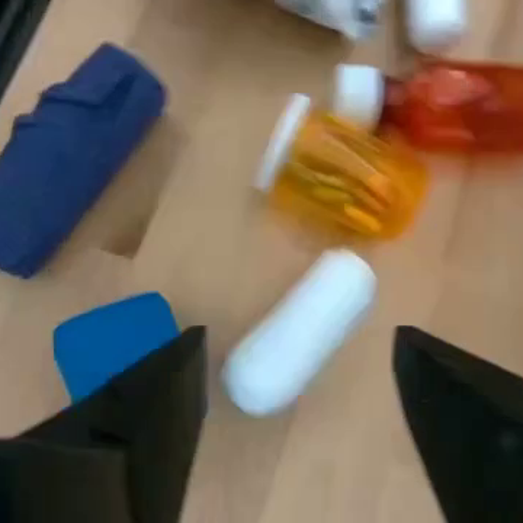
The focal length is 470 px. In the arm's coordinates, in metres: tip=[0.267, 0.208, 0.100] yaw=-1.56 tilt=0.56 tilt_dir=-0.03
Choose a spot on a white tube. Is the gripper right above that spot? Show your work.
White tube: at (275, 362)
Going straight down, the gripper lands at: (276, 352)
Error right in the image: about -0.001 m
Error up in the image: about -0.004 m
Image right, in the arm's axes = (cos(yaw), sin(yaw)) = (cos(-1.56), sin(-1.56)) = (0.011, -1.000)
Image up, in the arm's axes = (-sin(yaw), cos(yaw)) = (1.000, 0.011)
Move = error right * image right + error up * image up = -0.001 * (0.011, -1.000) + (-0.004) * (1.000, 0.011) = (-0.004, 0.001) m
New position = tip + move = (0.267, 0.208) + (-0.004, 0.001) = (0.263, 0.209) m
Length of the move = sqrt((-0.004)^2 + 0.001^2) = 0.004 m
Lined up (within 0.02 m)? 0.004 < 0.02, so yes
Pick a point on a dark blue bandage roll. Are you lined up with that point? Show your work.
Dark blue bandage roll: at (74, 140)
Going straight down, the gripper lands at: (276, 352)
Error right in the image: about -0.079 m
Error up in the image: about 0.081 m
Image right, in the arm's axes = (cos(yaw), sin(yaw)) = (cos(-1.56), sin(-1.56)) = (0.011, -1.000)
Image up, in the arm's axes = (-sin(yaw), cos(yaw)) = (1.000, 0.011)
Move = error right * image right + error up * image up = -0.079 * (0.011, -1.000) + 0.081 * (1.000, 0.011) = (0.080, 0.080) m
New position = tip + move = (0.267, 0.208) + (0.080, 0.080) = (0.347, 0.288) m
Length of the move = sqrt(0.080^2 + 0.080^2) = 0.113 m
Lined up (within 0.02 m)? 0.113 >= 0.02, so no
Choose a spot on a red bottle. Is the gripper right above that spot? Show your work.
Red bottle: at (465, 108)
Going straight down, the gripper lands at: (276, 352)
Error right in the image: about 0.084 m
Error up in the image: about 0.106 m
Image right, in the arm's axes = (cos(yaw), sin(yaw)) = (cos(-1.56), sin(-1.56)) = (0.011, -1.000)
Image up, in the arm's axes = (-sin(yaw), cos(yaw)) = (1.000, 0.011)
Move = error right * image right + error up * image up = 0.084 * (0.011, -1.000) + 0.106 * (1.000, 0.011) = (0.107, -0.083) m
New position = tip + move = (0.267, 0.208) + (0.107, -0.083) = (0.374, 0.125) m
Length of the move = sqrt(0.107^2 + (-0.083)^2) = 0.135 m
Lined up (within 0.02 m)? 0.135 >= 0.02, so no
